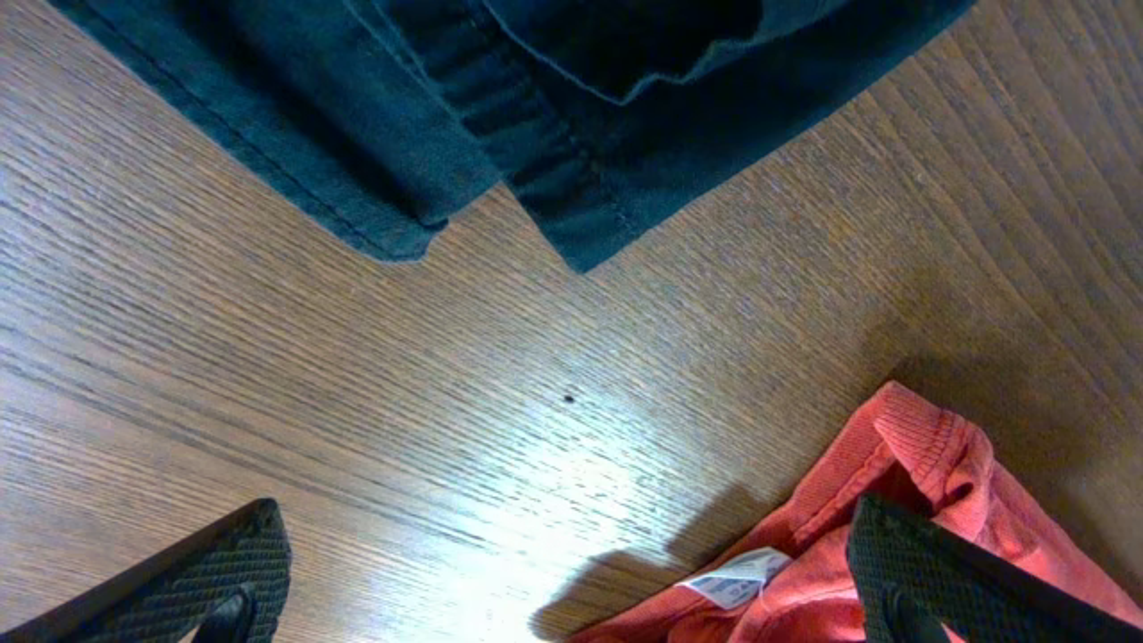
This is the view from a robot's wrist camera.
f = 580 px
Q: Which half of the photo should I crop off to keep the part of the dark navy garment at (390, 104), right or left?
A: right
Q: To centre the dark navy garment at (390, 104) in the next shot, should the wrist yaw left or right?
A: left
